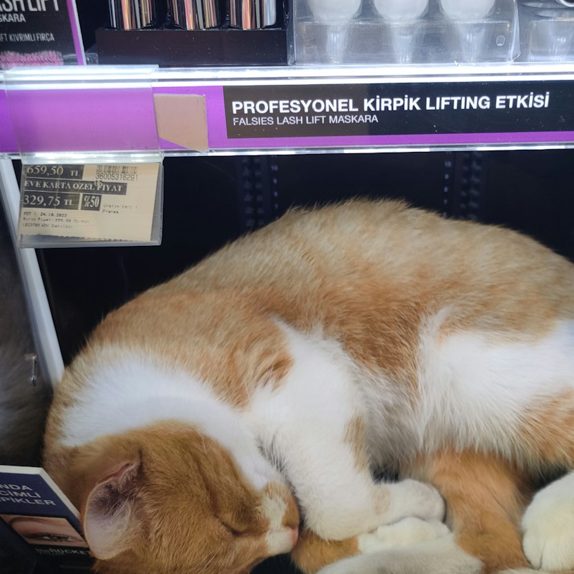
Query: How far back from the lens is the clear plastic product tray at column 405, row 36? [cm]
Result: Estimated at 27.9 centimetres.
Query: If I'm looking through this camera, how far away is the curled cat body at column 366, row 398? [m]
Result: I'd say 0.373 metres.
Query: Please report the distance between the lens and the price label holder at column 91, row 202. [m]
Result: It's roughly 0.296 metres from the lens.
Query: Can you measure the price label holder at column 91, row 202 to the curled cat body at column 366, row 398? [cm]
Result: Straight line: 16.3 centimetres.
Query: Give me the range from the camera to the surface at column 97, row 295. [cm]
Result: Roughly 38.5 centimetres from the viewpoint.
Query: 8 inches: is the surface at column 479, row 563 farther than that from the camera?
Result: Yes
